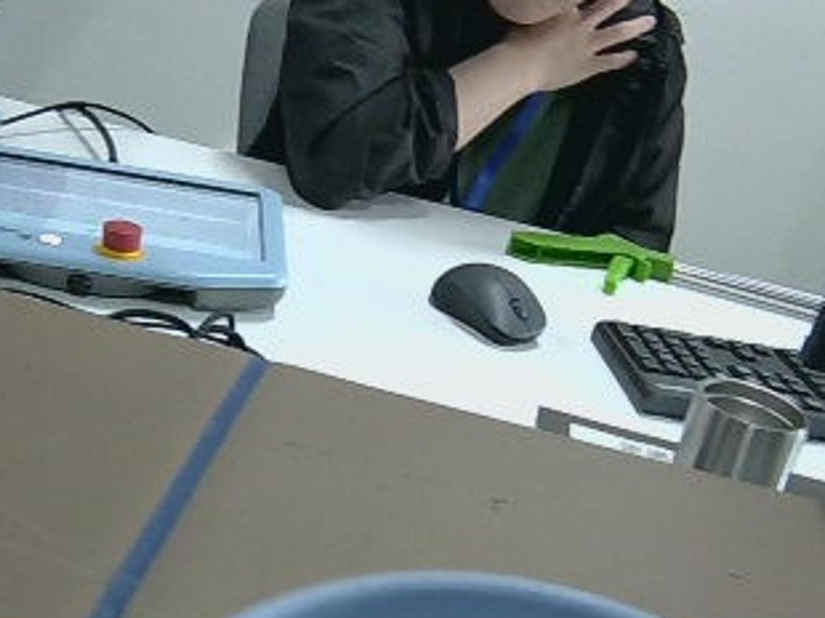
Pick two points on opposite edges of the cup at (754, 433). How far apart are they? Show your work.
Actual size: about 5.6 cm
Edges: (685, 416), (799, 444)
Size in the image = sqrt((799 - 685)^2 + (444 - 416)^2) = 117 px
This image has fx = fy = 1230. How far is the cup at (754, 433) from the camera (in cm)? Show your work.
Depth = focal length * actual size / size in the image = 1230 * 5.6 / 117 = 58.9 cm
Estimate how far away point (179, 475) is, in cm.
49.2
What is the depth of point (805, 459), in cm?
88.1
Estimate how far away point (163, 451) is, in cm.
50.7
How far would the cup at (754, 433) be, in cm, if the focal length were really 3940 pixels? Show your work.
Depth = focal length * actual size / size in the image = 3940 * 5.6 / 117 = 188.6 cm
